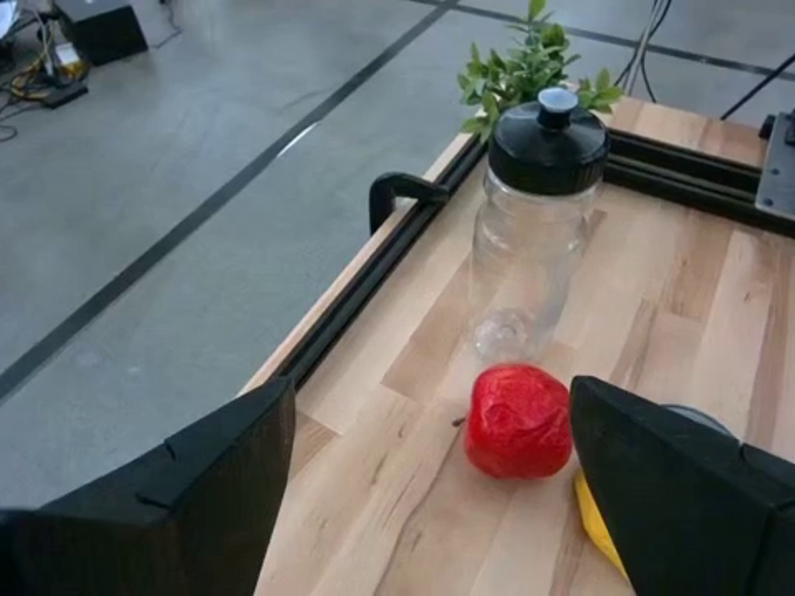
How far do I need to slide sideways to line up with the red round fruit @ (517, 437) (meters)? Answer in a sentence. Measured sideways from the fingers, the position of the red round fruit @ (517, 437) is 0.071 m right.
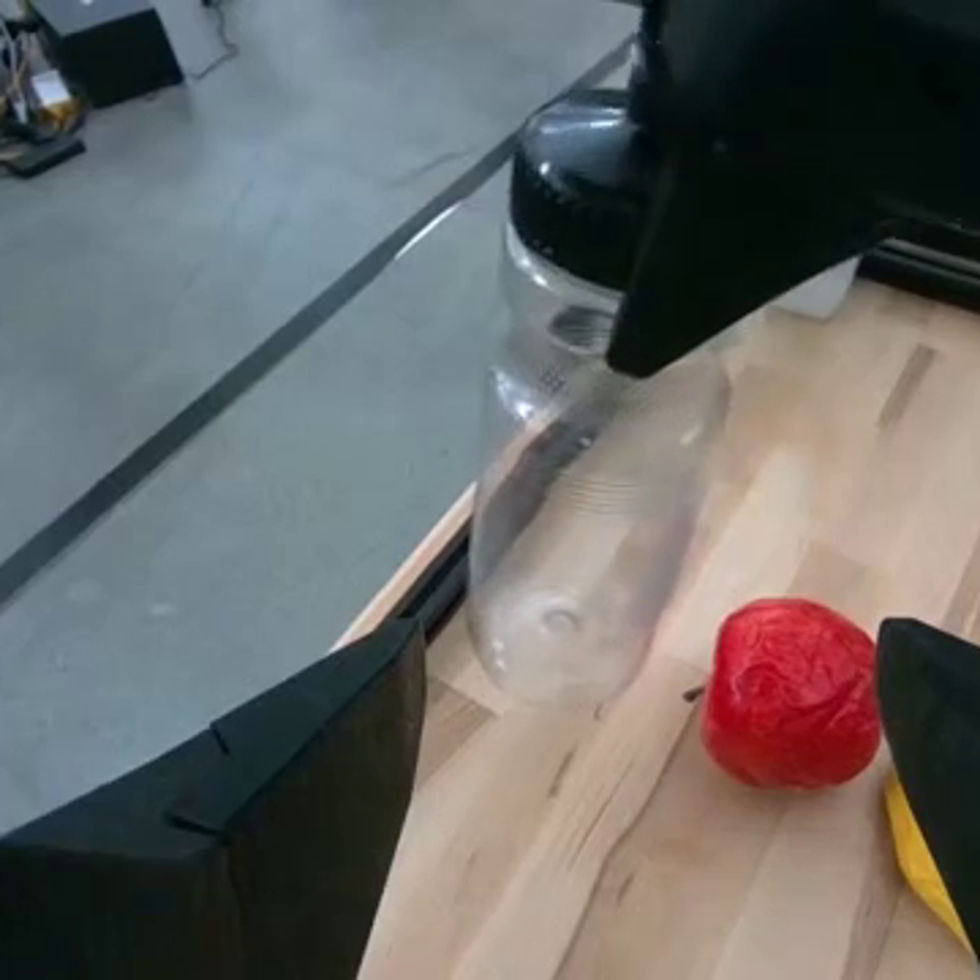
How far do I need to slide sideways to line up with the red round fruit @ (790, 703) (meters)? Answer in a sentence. Measured sideways from the fingers, the position of the red round fruit @ (790, 703) is 0.071 m right.
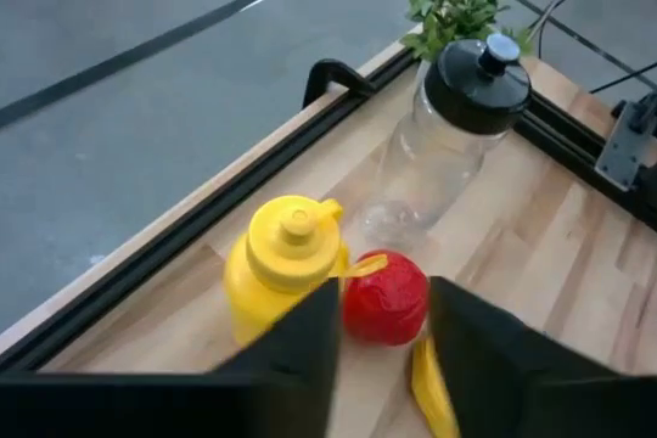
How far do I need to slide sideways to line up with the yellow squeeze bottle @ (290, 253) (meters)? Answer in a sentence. Measured sideways from the fingers, the position of the yellow squeeze bottle @ (290, 253) is 0.040 m left.
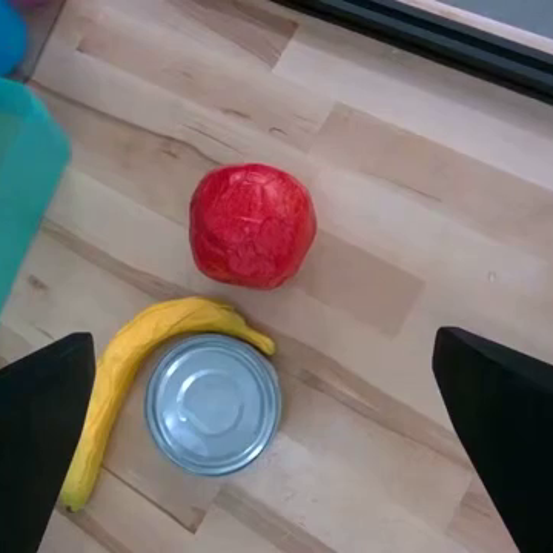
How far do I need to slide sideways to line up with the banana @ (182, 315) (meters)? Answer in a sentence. Measured sideways from the fingers, the position of the banana @ (182, 315) is 0.040 m left.
